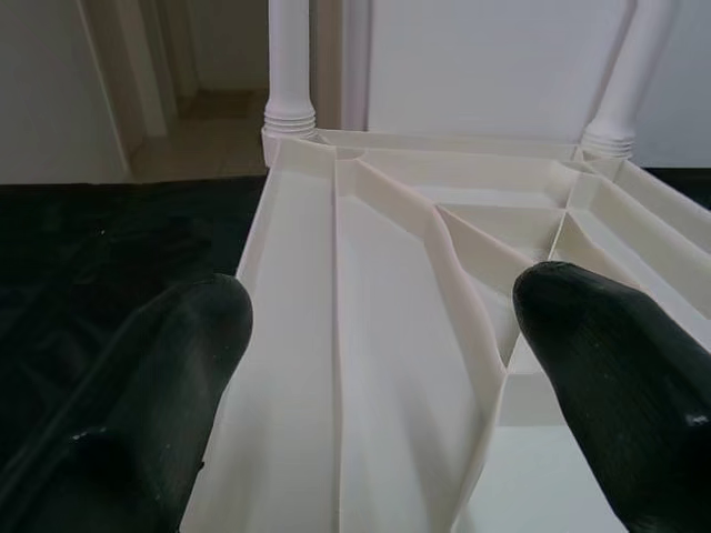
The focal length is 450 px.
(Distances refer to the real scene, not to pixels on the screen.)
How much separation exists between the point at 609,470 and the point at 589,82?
0.529 metres

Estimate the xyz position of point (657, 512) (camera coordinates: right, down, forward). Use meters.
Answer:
(0.042, 0.035, 0.063)

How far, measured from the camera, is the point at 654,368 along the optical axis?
0.062m

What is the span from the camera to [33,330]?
304 millimetres

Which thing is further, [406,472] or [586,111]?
[586,111]

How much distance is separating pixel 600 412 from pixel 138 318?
0.079 metres

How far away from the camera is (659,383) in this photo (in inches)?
2.41

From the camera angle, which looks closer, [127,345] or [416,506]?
[127,345]

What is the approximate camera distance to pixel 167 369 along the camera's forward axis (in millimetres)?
66

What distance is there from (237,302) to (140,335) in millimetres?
26

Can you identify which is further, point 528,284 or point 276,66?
point 276,66

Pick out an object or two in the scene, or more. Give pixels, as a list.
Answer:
- ribbed underside [378,332]

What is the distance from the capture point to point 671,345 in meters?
0.063

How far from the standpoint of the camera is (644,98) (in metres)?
0.494

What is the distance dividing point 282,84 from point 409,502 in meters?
0.363

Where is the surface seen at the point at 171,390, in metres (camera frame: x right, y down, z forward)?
(-0.027, 0.018, 0.066)

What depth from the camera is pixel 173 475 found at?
0.067 meters

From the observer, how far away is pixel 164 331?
7.1 cm
